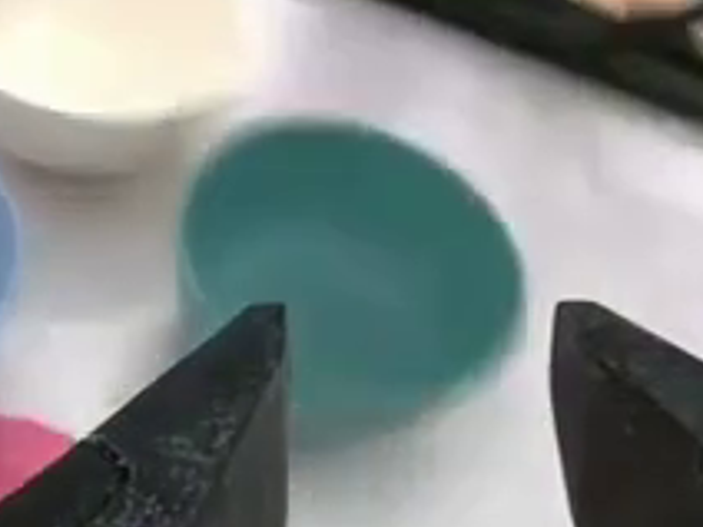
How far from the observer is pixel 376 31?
722mm

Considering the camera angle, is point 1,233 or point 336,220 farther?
point 336,220

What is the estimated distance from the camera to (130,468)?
7.2 centimetres

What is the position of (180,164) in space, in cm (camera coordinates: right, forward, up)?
(-9.2, 57.5, 5.4)

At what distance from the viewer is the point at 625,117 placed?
752 millimetres

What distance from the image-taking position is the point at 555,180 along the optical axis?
676 millimetres

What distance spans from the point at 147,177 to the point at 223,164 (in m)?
0.090

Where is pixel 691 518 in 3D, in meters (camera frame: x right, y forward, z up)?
(0.024, 0.078, -0.018)

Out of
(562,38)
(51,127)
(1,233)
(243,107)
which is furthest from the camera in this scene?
(562,38)

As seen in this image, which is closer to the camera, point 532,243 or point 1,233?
point 1,233

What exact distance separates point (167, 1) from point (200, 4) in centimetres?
2.0

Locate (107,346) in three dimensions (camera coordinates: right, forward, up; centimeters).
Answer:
(-11.0, 48.5, -3.6)

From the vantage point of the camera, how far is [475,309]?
49.3cm

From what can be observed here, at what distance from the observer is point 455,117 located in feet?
2.256

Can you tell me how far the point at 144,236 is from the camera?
53.5cm

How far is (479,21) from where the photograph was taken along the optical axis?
0.755 metres

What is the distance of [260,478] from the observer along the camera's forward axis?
8.7cm

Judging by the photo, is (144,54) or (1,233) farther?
(144,54)

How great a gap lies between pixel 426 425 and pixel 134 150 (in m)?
0.190

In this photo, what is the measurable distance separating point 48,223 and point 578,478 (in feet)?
1.490

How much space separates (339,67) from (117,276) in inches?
9.34

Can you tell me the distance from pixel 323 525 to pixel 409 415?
61mm

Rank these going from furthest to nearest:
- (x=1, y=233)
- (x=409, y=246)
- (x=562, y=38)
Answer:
(x=562, y=38), (x=409, y=246), (x=1, y=233)
